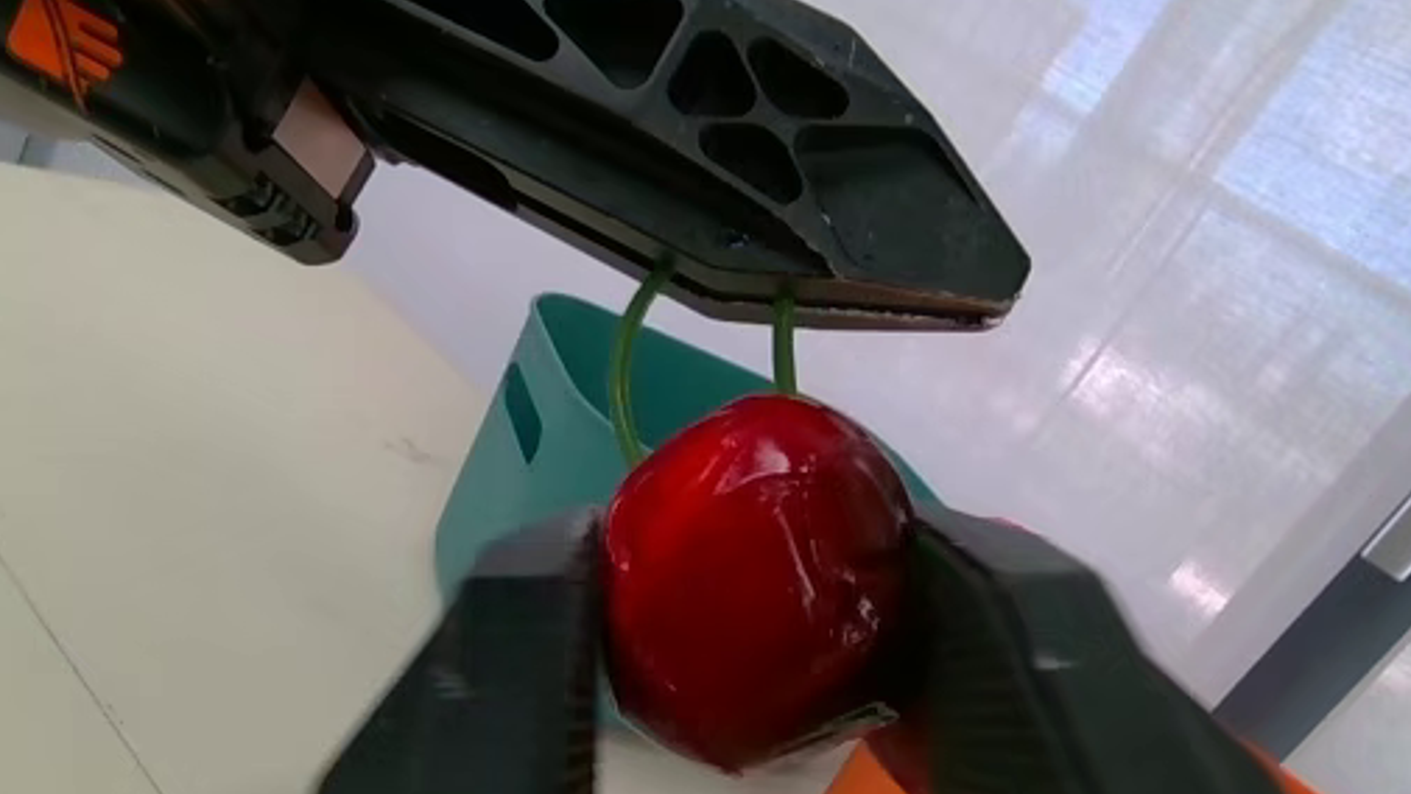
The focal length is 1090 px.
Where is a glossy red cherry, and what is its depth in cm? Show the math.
Position in the image: (752, 513)
Endpoints: (759, 395), (759, 764)
Span in pixels = 764 - 395 = 369 px
Real span ≈ 3.1 cm
Distance = focal length × real span / span in pixels = 1090 × 3.1 / 369 = 9.2 cm
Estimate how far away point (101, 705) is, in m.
0.376
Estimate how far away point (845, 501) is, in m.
0.089
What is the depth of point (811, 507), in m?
0.087
